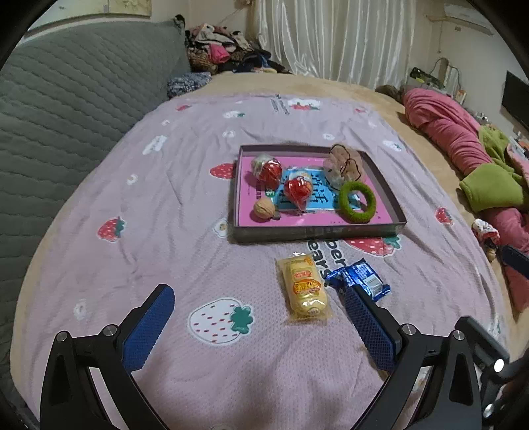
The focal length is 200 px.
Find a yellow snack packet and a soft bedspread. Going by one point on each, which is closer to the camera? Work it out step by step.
Yellow snack packet: at (304, 282), depth ~ 23.6 cm
Soft bedspread: at (144, 221), depth ~ 31.7 cm
Depths: 23.6 < 31.7
Closer to the camera: yellow snack packet
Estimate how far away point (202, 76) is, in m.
1.042
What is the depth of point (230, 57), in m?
1.261
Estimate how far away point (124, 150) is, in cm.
46.6
